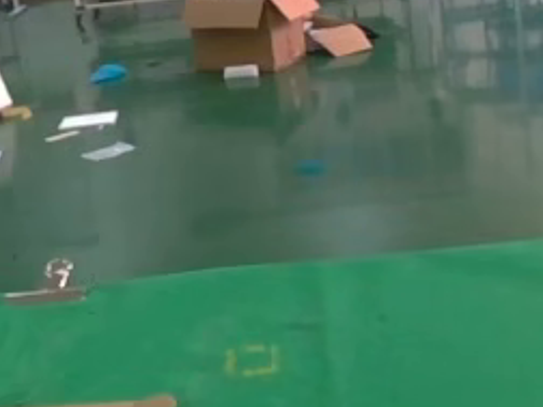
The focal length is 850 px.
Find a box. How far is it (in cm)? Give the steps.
Pixel: (235, 29)
Edges: (192, 38), (302, 26)
Size in the image = √((302 − 192)² + (38 − 26)²) = 111 px
Real size ≈ 58.2 cm
Depth = focal length × real size / size in the image = 850 × 58.2 / 111 = 445.7 cm
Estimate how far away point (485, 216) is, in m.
2.755
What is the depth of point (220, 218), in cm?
290.2
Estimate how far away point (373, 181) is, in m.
3.116
